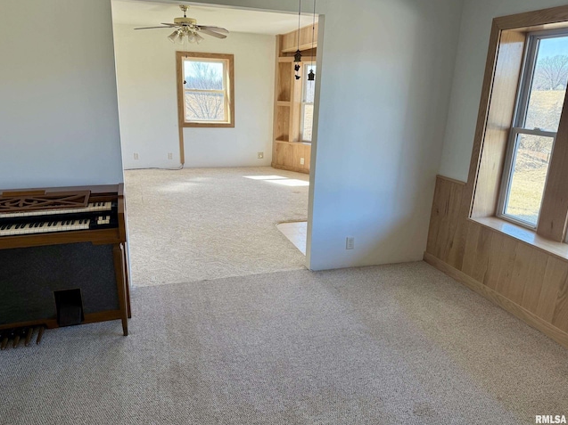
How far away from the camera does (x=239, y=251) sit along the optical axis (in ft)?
12.5

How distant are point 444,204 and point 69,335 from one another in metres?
2.93

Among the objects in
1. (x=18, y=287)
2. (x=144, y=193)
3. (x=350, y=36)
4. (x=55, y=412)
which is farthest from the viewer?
(x=144, y=193)

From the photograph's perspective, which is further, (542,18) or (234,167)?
(234,167)

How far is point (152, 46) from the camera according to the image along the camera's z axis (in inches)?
275

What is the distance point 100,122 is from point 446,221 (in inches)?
109

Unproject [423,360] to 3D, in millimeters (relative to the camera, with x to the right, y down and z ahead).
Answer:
(786, 832, 2299)

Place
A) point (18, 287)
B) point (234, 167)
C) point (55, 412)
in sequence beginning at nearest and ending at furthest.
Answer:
point (55, 412)
point (18, 287)
point (234, 167)

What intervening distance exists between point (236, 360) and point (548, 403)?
1.58 metres

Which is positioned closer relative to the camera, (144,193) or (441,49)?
(441,49)

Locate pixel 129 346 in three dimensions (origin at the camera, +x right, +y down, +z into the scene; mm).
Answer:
(-889, 771, 2361)

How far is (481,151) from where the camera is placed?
3.04m

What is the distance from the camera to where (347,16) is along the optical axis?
9.72 ft

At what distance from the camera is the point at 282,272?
3.41 meters

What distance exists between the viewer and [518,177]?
3006 mm

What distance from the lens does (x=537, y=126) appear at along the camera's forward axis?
283cm

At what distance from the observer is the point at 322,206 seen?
3302mm

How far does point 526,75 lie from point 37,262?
3.38m

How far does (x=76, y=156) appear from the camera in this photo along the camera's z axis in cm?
266

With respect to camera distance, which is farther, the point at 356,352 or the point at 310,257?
the point at 310,257

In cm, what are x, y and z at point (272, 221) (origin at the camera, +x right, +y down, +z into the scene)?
(-13, 10, 476)

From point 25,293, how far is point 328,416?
1.80m

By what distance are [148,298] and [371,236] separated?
1.86 meters
